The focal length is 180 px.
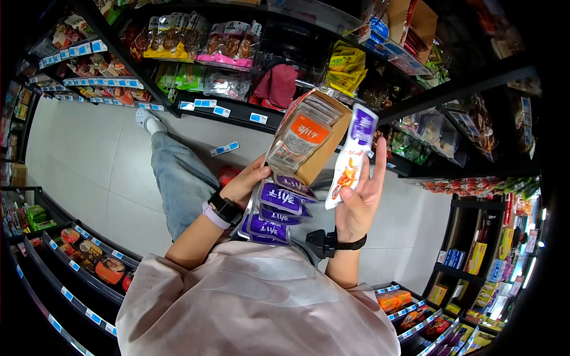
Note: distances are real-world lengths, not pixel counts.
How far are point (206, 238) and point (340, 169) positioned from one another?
0.849 feet

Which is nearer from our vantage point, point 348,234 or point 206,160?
point 348,234

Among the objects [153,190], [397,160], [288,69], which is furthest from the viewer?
[397,160]

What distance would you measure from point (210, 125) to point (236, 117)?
0.722ft

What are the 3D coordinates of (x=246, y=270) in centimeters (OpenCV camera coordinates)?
(-4.5, 16.1, 25.3)

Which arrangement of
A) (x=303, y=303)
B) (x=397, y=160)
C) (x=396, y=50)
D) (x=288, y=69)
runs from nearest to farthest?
(x=303, y=303), (x=396, y=50), (x=288, y=69), (x=397, y=160)

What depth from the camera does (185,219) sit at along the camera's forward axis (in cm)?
40.2

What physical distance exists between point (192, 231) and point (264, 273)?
149 millimetres

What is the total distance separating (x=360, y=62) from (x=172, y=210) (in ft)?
2.21

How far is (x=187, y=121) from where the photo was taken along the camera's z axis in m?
0.94

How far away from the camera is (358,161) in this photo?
0.21 meters

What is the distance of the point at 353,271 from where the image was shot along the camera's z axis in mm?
297

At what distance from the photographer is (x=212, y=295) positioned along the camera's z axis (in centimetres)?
17.0

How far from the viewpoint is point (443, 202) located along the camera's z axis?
1488 mm

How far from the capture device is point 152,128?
30.74 inches

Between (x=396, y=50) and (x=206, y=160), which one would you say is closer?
(x=396, y=50)

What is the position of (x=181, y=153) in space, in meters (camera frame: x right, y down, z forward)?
(-0.314, -0.049, 0.548)

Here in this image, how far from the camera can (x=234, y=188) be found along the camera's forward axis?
0.31 metres

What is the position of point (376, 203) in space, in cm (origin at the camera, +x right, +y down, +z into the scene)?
(15.0, 5.2, 23.6)

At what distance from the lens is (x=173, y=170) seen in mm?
476

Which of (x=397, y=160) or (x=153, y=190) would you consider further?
(x=397, y=160)

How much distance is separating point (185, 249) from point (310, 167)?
0.922 feet

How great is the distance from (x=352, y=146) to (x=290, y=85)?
0.36 metres
